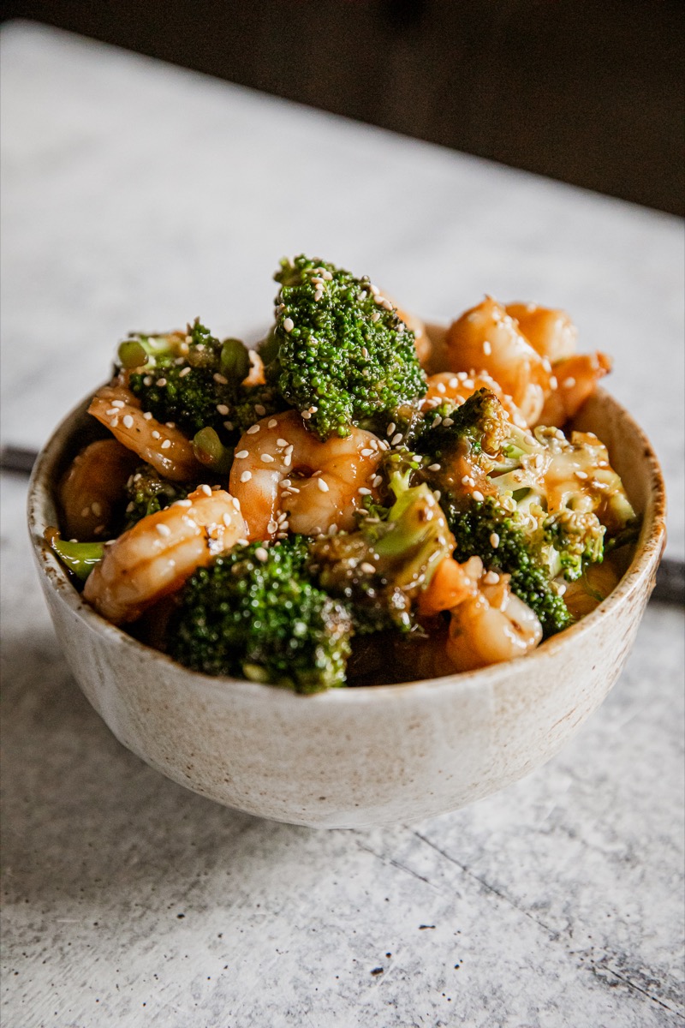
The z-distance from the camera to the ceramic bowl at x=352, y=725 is 31.4 cm.
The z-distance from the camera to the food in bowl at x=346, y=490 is 34.7 cm.
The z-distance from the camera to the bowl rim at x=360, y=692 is 31.1 cm.
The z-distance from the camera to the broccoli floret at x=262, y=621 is 31.3 cm.
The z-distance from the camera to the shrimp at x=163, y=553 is 32.5 cm.
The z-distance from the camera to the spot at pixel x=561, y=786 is 40.1 cm.
